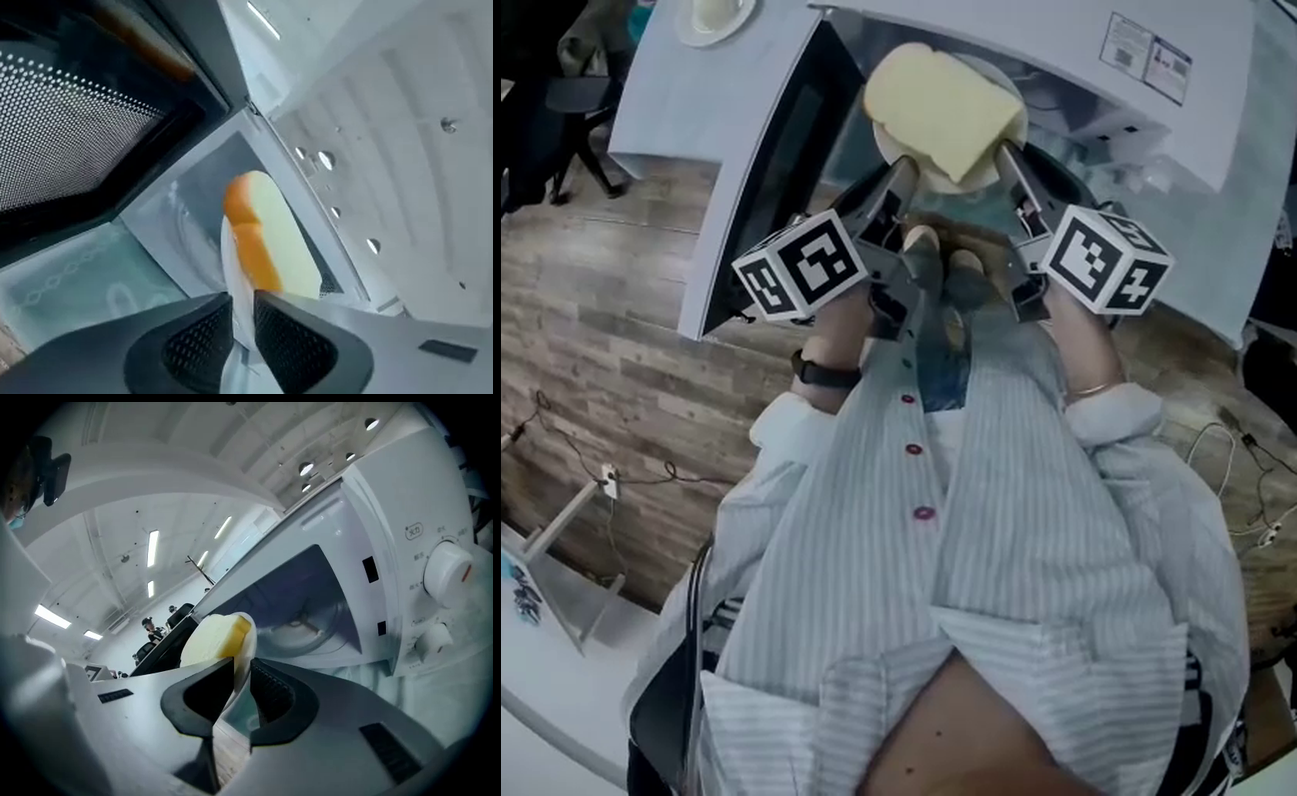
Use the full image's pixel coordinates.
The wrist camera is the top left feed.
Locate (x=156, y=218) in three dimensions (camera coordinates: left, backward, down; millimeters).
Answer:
(128, -251, 31)

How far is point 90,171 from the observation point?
13.3 centimetres

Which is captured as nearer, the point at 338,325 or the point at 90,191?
the point at 338,325

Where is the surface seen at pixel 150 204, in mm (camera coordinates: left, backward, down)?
(132, -242, 9)

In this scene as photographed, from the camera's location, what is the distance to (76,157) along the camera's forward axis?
0.106m

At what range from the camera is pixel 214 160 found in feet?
0.740

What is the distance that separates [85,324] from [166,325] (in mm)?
174

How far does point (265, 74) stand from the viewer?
403.4cm

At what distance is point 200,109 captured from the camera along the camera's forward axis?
14.3cm

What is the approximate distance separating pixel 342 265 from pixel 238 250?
19.7cm

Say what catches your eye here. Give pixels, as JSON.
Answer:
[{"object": "plate", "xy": [236, 263]}]

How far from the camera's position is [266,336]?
84 millimetres

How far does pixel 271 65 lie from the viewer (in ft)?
12.666

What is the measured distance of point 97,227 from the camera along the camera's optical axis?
8.29 inches

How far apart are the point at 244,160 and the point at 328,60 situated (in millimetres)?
2312

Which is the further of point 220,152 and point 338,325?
point 220,152

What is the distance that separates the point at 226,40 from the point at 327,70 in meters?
2.716

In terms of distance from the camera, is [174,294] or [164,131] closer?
[164,131]
